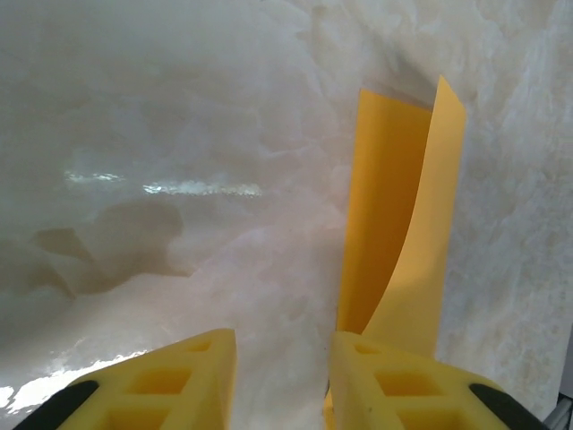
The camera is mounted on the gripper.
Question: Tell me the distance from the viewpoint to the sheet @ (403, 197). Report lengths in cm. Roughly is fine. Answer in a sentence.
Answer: From where the picture was taken, the sheet @ (403, 197) is about 19 centimetres away.

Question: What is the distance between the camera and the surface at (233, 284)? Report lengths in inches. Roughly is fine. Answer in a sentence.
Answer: In camera coordinates, the surface at (233, 284) has a depth of 5 inches.

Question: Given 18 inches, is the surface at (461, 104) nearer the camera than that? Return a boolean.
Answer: True

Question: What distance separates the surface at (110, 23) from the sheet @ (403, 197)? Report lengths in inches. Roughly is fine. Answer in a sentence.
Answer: distance from the surface at (110, 23) to the sheet @ (403, 197) is roughly 6 inches

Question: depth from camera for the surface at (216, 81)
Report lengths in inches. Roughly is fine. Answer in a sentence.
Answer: The z-distance from the camera to the surface at (216, 81) is 5 inches.

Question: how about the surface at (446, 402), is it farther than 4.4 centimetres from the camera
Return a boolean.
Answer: True

